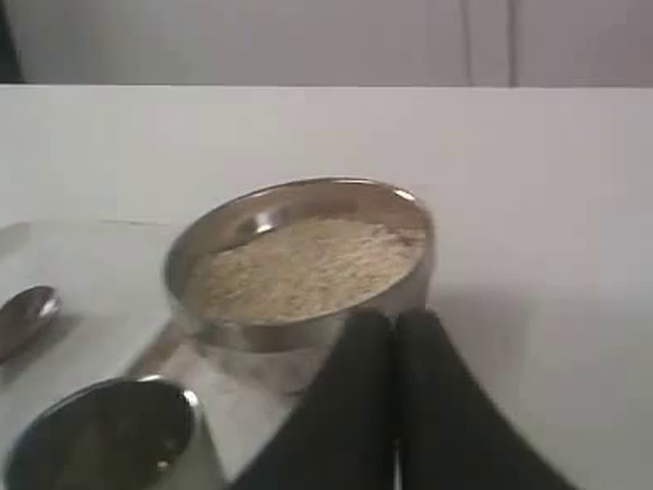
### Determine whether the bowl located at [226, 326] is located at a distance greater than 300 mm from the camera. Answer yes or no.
yes

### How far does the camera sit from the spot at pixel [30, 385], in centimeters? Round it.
47 cm, roughly.

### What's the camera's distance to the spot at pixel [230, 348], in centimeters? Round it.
Estimated at 38 cm.

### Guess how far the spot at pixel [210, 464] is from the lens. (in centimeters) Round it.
Roughly 30 cm.

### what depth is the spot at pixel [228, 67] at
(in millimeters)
That's 1313 mm.

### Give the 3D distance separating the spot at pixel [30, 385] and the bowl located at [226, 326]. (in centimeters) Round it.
roughly 15 cm

